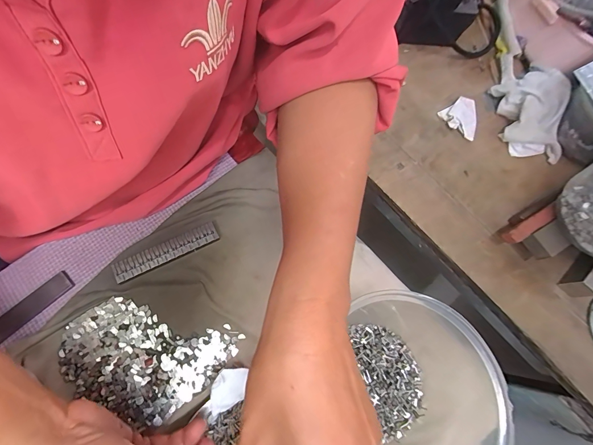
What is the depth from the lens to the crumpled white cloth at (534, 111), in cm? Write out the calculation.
Edges: (550, 69), (550, 164)
True size across the line of sight ≈ 10.0 cm
Size in pixels = 164 - 69 = 95 px
Focal length ≈ 320 px
Depth = focal length * true size / size in pixels = 320 * 10.0 / 95 = 33.7 cm
